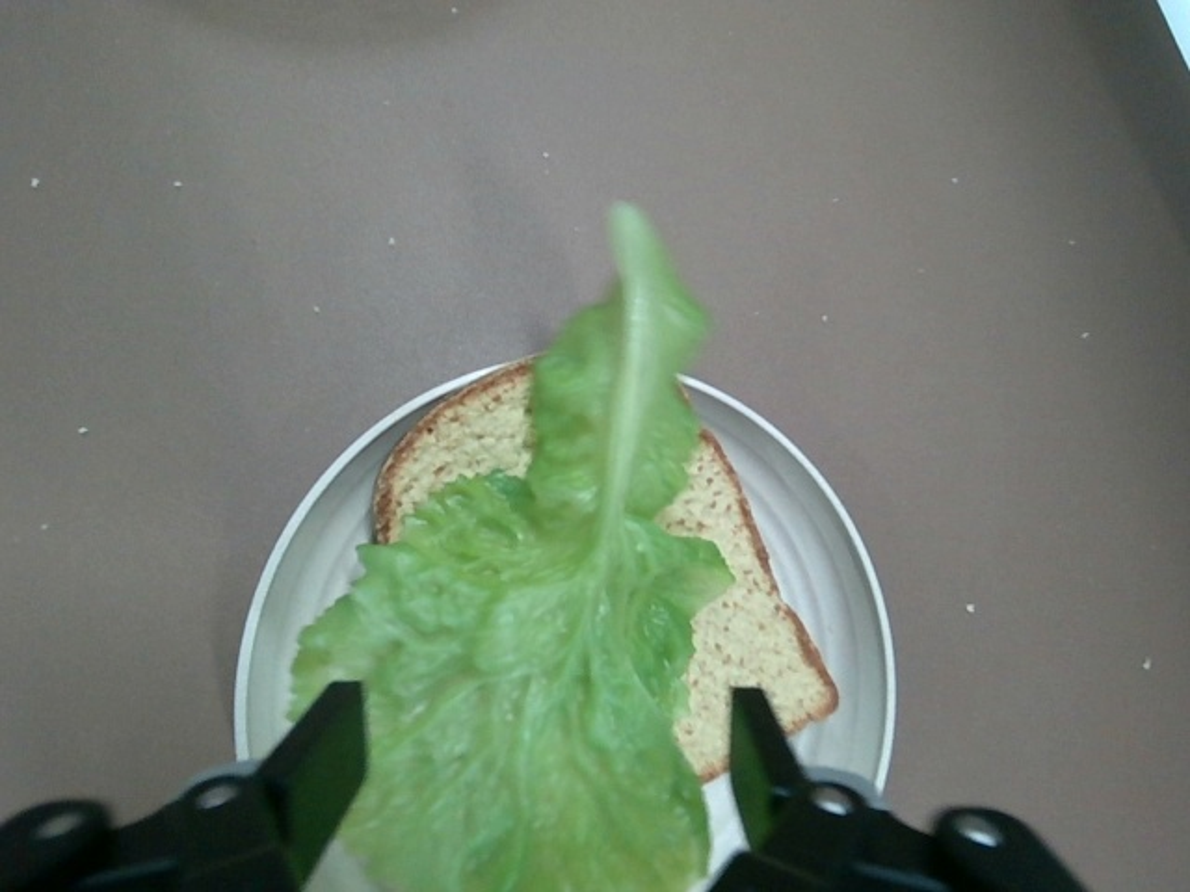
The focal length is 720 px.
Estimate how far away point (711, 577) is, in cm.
20.7
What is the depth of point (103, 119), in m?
0.240
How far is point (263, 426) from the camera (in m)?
0.232
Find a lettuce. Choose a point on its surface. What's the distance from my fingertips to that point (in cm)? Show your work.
Where the fingertips would meet: at (552, 711), depth ≈ 16.4 cm
Lettuce: at (517, 645), depth ≈ 18.6 cm
Ahead = object depth - fingertip depth = 18.6 - 16.4 = 2.2 cm
Right of the fingertips ≈ -1.0 cm
Down from the fingertips ≈ -0.9 cm
Straight-line distance = √(ahead² + right² + down²) = √(2.2² + (-1.0)² + (-0.9)²) = 2.6 cm
